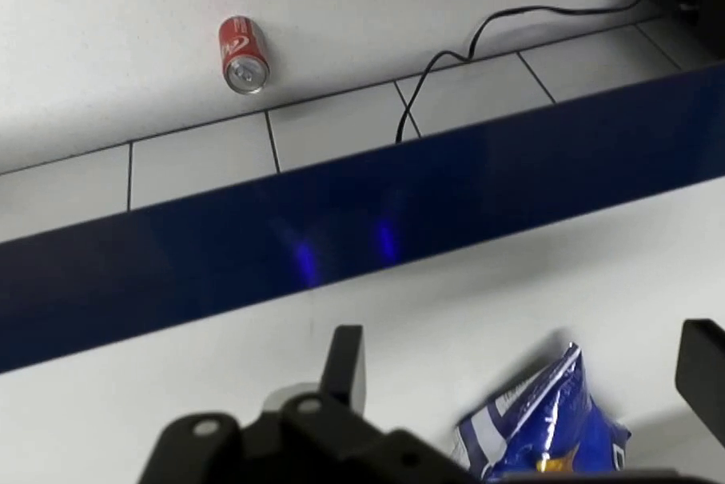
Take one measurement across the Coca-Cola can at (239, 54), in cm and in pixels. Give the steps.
Real span ≈ 5.6 cm
Opposite edges: (221, 57), (265, 52)
Apparent span = √((265 − 221)² + (57 − 52)²) = 44 px
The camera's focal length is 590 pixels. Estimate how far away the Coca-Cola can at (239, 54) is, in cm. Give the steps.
Depth = focal length × real span ÷ apparent span = 590 × 5.6 ÷ 44 = 75.1 cm
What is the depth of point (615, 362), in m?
0.37
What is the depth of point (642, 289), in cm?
31.6
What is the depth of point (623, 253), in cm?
28.7
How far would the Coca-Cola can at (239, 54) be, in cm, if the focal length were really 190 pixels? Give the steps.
Depth = focal length × real span ÷ apparent span = 190 × 5.6 ÷ 44 = 24.2 cm
